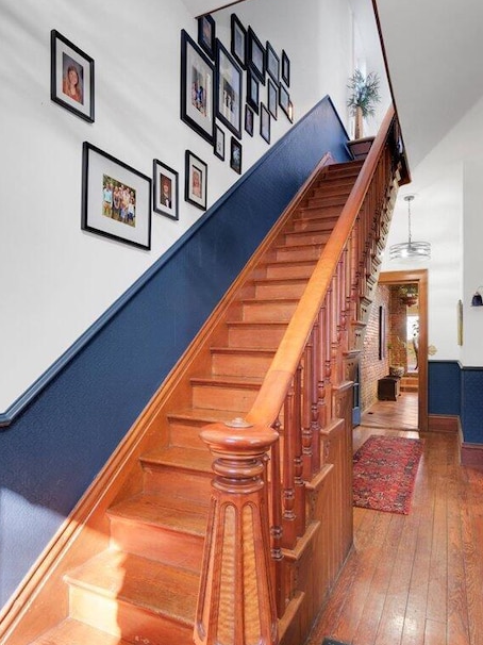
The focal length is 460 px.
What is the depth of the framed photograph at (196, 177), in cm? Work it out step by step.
Edge pixels: (196, 155), (196, 207)
Actual size ≈ 31.1 cm
Apparent size = 207 - 155 = 52 px
Depth = focal length · actual size / apparent size = 460 · 31.1 / 52 = 275.1 cm
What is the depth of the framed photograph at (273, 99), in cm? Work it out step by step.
Edge pixels: (272, 81), (272, 117)
Actual size ≈ 30.5 cm
Apparent size = 117 - 81 = 36 px
Depth = focal length · actual size / apparent size = 460 · 30.5 / 36 = 389.7 cm
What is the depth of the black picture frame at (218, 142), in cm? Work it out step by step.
Edge pixels: (219, 126), (219, 159)
Actual size ≈ 21.4 cm
Apparent size = 159 - 126 = 33 px
Depth = focal length · actual size / apparent size = 460 · 21.4 / 33 = 298.3 cm
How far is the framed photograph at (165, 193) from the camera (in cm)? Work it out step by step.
Edge pixels: (165, 164), (166, 217)
Actual size ≈ 28.1 cm
Apparent size = √((166 - 165)² + (217 - 164)²) = 53 px
Depth = focal length · actual size / apparent size = 460 · 28.1 / 53 = 243.9 cm
